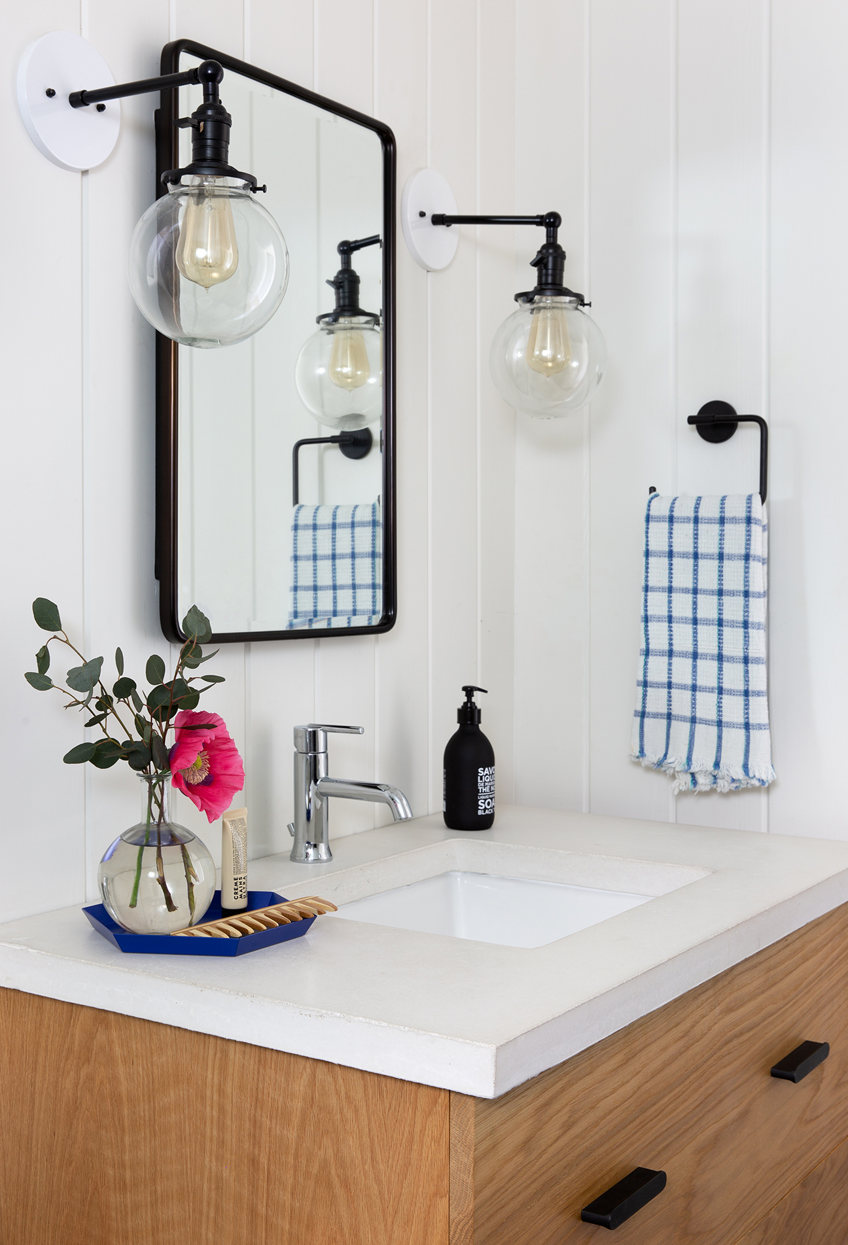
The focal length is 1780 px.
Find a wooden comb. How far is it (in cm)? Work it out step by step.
Pixel: (260, 919)
Opposite edges: (172, 937), (334, 904)
Span in the image = sqrt((334 - 172)^2 + (937 - 904)^2) = 165 px
True span: about 15.9 cm
Distance from the camera = focal length * true span / span in the image = 1780 * 15.9 / 165 = 171.5 cm
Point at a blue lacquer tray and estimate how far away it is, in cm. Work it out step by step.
Pixel: (199, 943)
Opposite edges: (100, 933), (311, 923)
Span in the image = sqrt((311 - 100)^2 + (933 - 923)^2) = 211 px
True span: about 19.7 cm
Distance from the camera = focal length * true span / span in the image = 1780 * 19.7 / 211 = 166.2 cm
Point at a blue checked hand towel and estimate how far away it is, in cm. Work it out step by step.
Pixel: (704, 645)
Opposite edges: (704, 498), (704, 789)
Span in the image = 789 - 498 = 291 px
True span: about 37.8 cm
Distance from the camera = focal length * true span / span in the image = 1780 * 37.8 / 291 = 231.2 cm
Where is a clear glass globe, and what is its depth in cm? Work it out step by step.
Pixel: (208, 263)
Opposite edges: (208, 177), (208, 346)
Span in the image = 346 - 177 = 169 px
True span: about 16.3 cm
Distance from the camera = focal length * true span / span in the image = 1780 * 16.3 / 169 = 171.7 cm
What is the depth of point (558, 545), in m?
2.53
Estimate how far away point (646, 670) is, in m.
2.38
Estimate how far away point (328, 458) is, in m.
2.14
